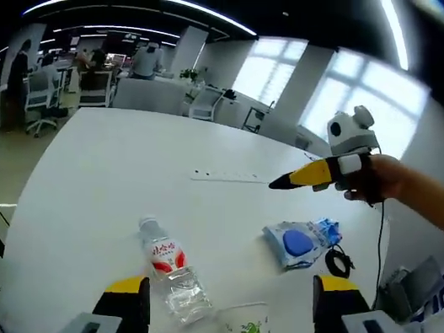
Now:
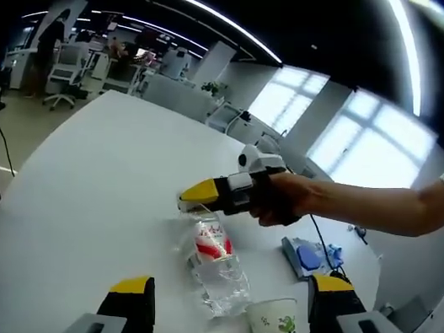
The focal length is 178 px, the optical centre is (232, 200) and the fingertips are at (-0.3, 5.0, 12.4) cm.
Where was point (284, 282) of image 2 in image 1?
[268, 274]
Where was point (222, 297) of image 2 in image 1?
[183, 307]
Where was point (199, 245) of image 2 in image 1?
[153, 263]
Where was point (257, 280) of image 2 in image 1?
[234, 278]
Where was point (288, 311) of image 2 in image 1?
[253, 317]
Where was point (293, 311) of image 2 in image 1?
[261, 316]
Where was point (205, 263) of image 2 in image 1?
[162, 278]
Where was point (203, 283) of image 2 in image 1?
[165, 295]
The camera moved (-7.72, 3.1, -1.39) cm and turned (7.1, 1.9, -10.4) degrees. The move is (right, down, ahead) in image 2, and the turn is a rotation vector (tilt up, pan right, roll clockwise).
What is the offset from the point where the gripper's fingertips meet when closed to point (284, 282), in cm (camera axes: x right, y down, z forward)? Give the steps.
Same point in image 1: (268, 274)
Lens distortion: too large to triangulate
Depth ≈ 31.2 cm
Right of the camera ≈ 10.3 cm
Down from the camera ≈ 16.3 cm
Offset = (right, down, depth) - fingertips = (10.3, 16.3, 31.2) - (-0.3, 5.0, 12.4) = (10.6, 11.3, 18.8) cm
Between the fingers? no
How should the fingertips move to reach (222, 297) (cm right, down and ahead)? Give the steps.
Same point in image 1: (183, 307)
Lens distortion: too large to triangulate
Depth ≈ 18.9 cm
Right of the camera ≈ -1.2 cm
Down from the camera ≈ 11.6 cm
Offset = (right, down, depth) - fingertips = (-1.2, 11.6, 18.9) - (-0.3, 5.0, 12.4) = (-0.9, 6.6, 6.5) cm
Between the fingers? no
